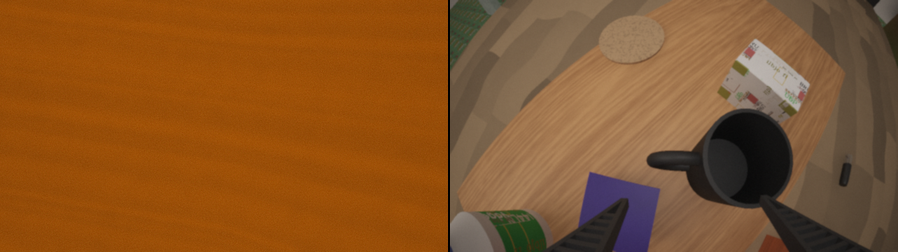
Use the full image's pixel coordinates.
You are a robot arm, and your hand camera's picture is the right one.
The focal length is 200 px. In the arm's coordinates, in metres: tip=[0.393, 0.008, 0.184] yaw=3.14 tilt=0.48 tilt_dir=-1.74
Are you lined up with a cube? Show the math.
Cube: at (636, 214)
Spot straight below the gripper: (678, 196)
Gap right in the picture ~ -0.036 m
Gap up in the picture ~ -0.012 m
Picture right, in the arm's axes = (cos(yaw), sin(yaw)) = (cos(3.14), sin(3.14)) = (-1.000, 0.002)
Picture up, in the arm's axes = (-sin(yaw), cos(yaw)) = (-0.002, -1.000)
Move = gap right * picture right + gap up * picture up = -0.036 * (-1.000, 0.002) + (-0.012) * (-0.002, -1.000) = (0.036, 0.012) m
Goal = tip + move = (0.393, 0.008) + (0.036, 0.012) = (0.429, 0.020) m
Distance to move = sqrt(0.036**2 + 0.012**2) = 0.038 m
Lined up (within 0.02 m)? 0.038 >= 0.02, so no
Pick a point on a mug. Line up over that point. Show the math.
Mug: at (735, 160)
Spot straight below the gripper: (678, 196)
Gap right in the picture ~ 0.058 m
Gap up in the picture ~ 0.036 m
Picture right, in the arm's axes = (cos(yaw), sin(yaw)) = (cos(3.14), sin(3.14)) = (-1.000, 0.002)
Picture up, in the arm's axes = (-sin(yaw), cos(yaw)) = (-0.002, -1.000)
Move = gap right * picture right + gap up * picture up = 0.058 * (-1.000, 0.002) + 0.036 * (-0.002, -1.000) = (-0.058, -0.036) m
Goal = tip + move = (0.393, 0.008) + (-0.058, -0.036) = (0.335, -0.028) m
Distance to move = sqrt((-0.058)**2 + (-0.036)**2) = 0.068 m
Lined up before moving (within 0.02 m)? 0.068 >= 0.02, so no
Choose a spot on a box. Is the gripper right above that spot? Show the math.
Box: at (764, 83)
Spot straight below the gripper: (678, 196)
Gap right in the picture ~ 0.069 m
Gap up in the picture ~ 0.093 m
Picture right, in the arm's axes = (cos(yaw), sin(yaw)) = (cos(3.14), sin(3.14)) = (-1.000, 0.002)
Picture up, in the arm's axes = (-sin(yaw), cos(yaw)) = (-0.002, -1.000)
Move = gap right * picture right + gap up * picture up = 0.069 * (-1.000, 0.002) + 0.093 * (-0.002, -1.000) = (-0.069, -0.093) m
Goal = tip + move = (0.393, 0.008) + (-0.069, -0.093) = (0.324, -0.085) m
Distance to move = sqrt((-0.069)**2 + (-0.093)**2) = 0.116 m
Lined up (within 0.02 m)? 0.116 >= 0.02, so no
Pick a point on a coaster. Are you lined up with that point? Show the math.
Coaster: at (632, 40)
Spot straight below the gripper: (678, 196)
Gap right in the picture ~ -0.061 m
Gap up in the picture ~ 0.186 m
Picture right, in the arm's axes = (cos(yaw), sin(yaw)) = (cos(3.14), sin(3.14)) = (-1.000, 0.002)
Picture up, in the arm's axes = (-sin(yaw), cos(yaw)) = (-0.002, -1.000)
Move = gap right * picture right + gap up * picture up = -0.061 * (-1.000, 0.002) + 0.186 * (-0.002, -1.000) = (0.061, -0.186) m
Goal = tip + move = (0.393, 0.008) + (0.061, -0.186) = (0.454, -0.178) m
Distance to move = sqrt(0.061**2 + (-0.186)**2) = 0.196 m
Lined up (within 0.02 m)? 0.196 >= 0.02, so no
